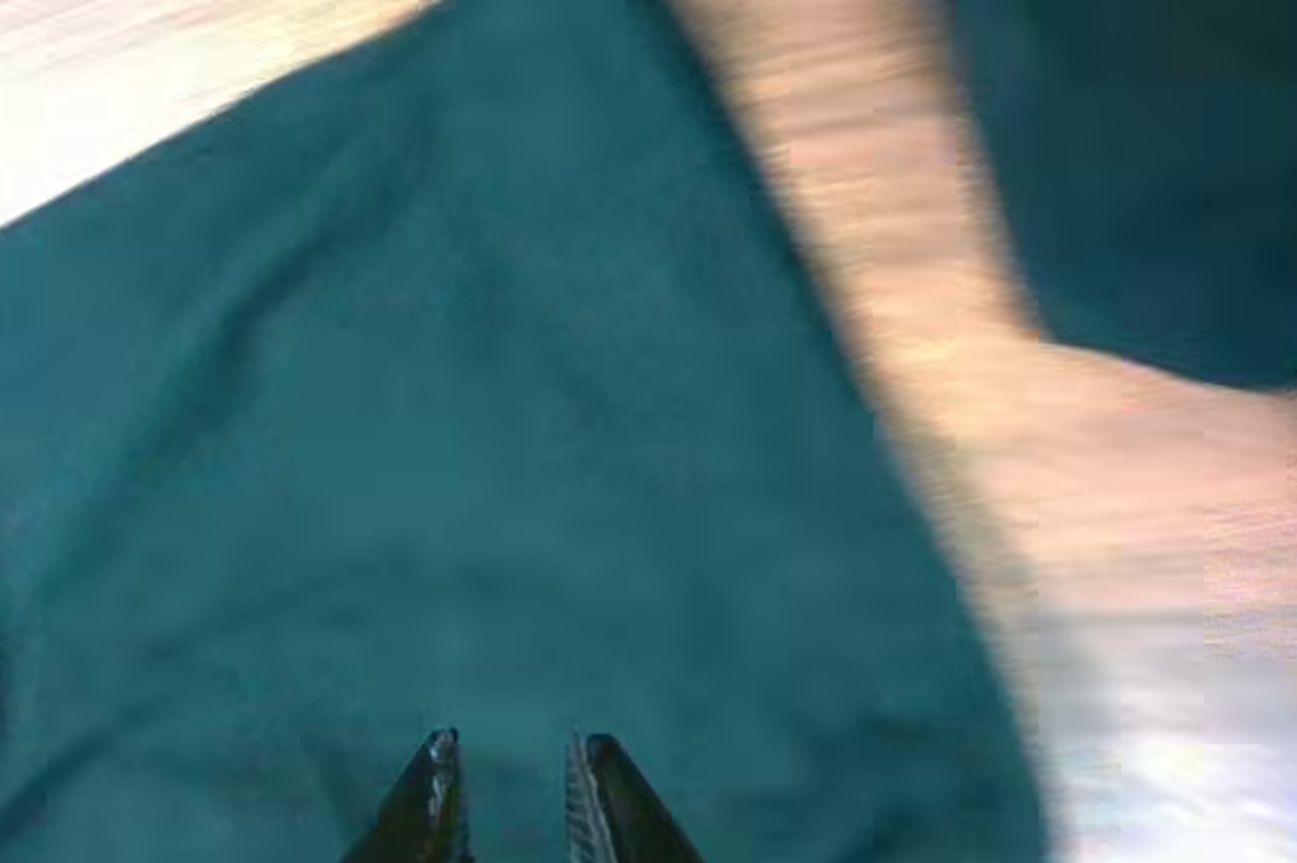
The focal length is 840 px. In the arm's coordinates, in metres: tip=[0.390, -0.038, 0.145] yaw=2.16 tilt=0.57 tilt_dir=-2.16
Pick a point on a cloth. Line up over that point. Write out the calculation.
Cloth: at (1171, 112)
Where the gripper would land: (663, 632)
Error right in the picture ≈ 0.127 m
Error up in the picture ≈ 0.132 m
Picture right, in the arm's axes = (cos(yaw), sin(yaw)) = (cos(2.16), sin(2.16)) = (-0.556, 0.831)
Picture up, in the arm's axes = (-sin(yaw), cos(yaw)) = (-0.831, -0.556)
Move = error right × picture right + error up × picture up = 0.127 × (-0.556, 0.831) + 0.132 × (-0.831, -0.556) = (-0.180, 0.032) m
Goal = tip + move = (0.390, -0.038) + (-0.180, 0.032) = (0.210, -0.006) m
Distance to move = √((-0.180)² + 0.032²) = 0.183 m
Lined up before the move (within 0.02 m)? 0.183 ≥ 0.02, so no
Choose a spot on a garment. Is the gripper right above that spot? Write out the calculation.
Garment: at (350, 448)
Where the gripper would land: (663, 632)
Error right in the picture ≈ -0.102 m
Error up in the picture ≈ 0.056 m
Picture right, in the arm's axes = (cos(yaw), sin(yaw)) = (cos(2.16), sin(2.16)) = (-0.556, 0.831)
Picture up, in the arm's axes = (-sin(yaw), cos(yaw)) = (-0.831, -0.556)
Move = error right × picture right + error up × picture up = -0.102 × (-0.556, 0.831) + 0.056 × (-0.831, -0.556) = (0.010, -0.116) m
Goal = tip + move = (0.390, -0.038) + (0.010, -0.116) = (0.400, -0.154) m
Distance to move = √(0.010² + (-0.116)²) = 0.116 m
Lined up (within 0.02 m)? 0.116 ≥ 0.02, so no
